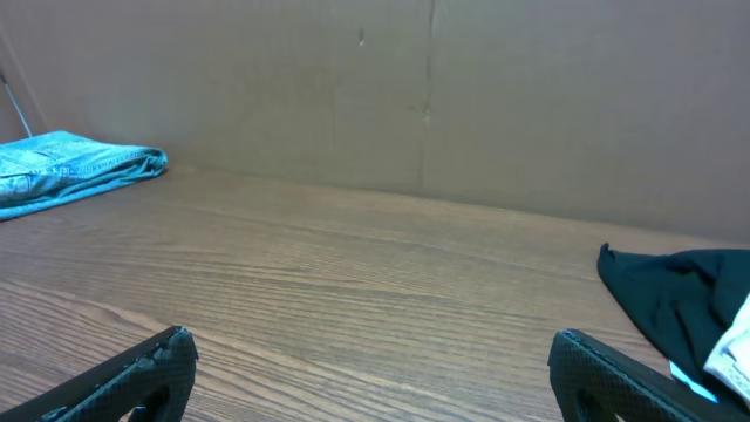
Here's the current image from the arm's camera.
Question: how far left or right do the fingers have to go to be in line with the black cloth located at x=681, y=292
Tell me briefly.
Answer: For the black cloth located at x=681, y=292: 32.2 centimeters right.

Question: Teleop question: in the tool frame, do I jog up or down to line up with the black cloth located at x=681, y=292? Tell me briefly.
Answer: You'd move down.

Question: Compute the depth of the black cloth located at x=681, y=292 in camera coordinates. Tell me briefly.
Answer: Maybe 39.3 centimeters.

